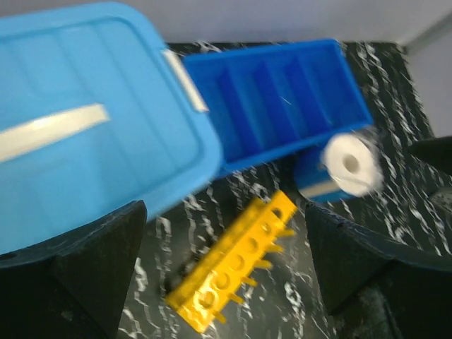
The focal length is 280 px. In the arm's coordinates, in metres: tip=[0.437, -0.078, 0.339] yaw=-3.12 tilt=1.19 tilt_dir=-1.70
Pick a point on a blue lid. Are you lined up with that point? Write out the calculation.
Blue lid: at (106, 128)
Spot straight below the gripper: (155, 239)
Error right in the picture ≈ -0.078 m
Error up in the picture ≈ 0.097 m
Picture right, in the arm's axes = (cos(yaw), sin(yaw)) = (cos(-3.12), sin(-3.12)) = (-1.000, -0.022)
Picture up, in the arm's axes = (-sin(yaw), cos(yaw)) = (0.022, -1.000)
Move = error right × picture right + error up × picture up = -0.078 × (-1.000, -0.022) + 0.097 × (0.022, -1.000) = (0.080, -0.095) m
Goal = tip + move = (0.437, -0.078) + (0.080, -0.095) = (0.517, -0.173) m
Distance to move = √(0.080² + (-0.095)²) = 0.124 m
Lined up (within 0.02 m)? 0.124 ≥ 0.02, so no
